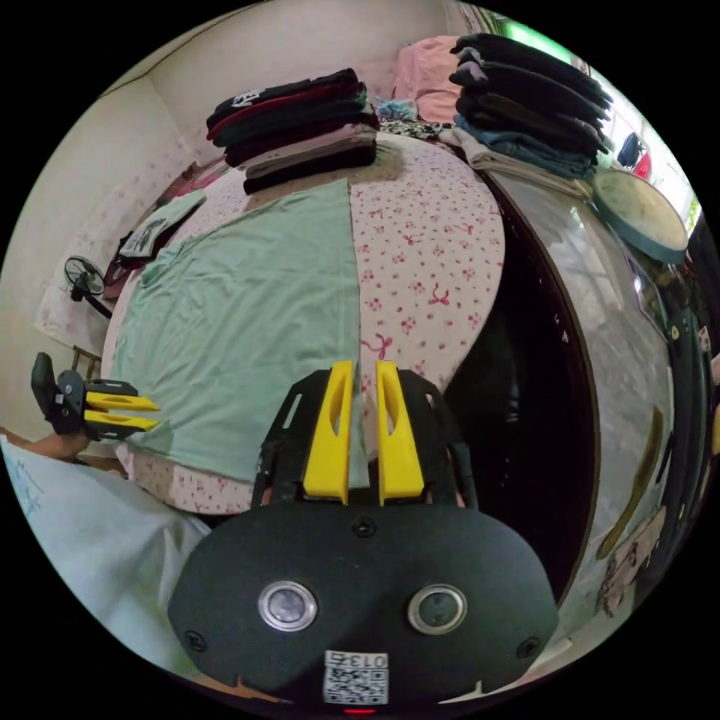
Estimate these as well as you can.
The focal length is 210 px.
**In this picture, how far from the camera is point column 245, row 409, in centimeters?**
about 22.8 cm

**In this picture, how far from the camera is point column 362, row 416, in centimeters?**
about 20.6 cm

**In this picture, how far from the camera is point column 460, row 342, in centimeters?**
about 21.2 cm

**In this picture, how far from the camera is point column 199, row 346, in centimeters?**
about 27.4 cm

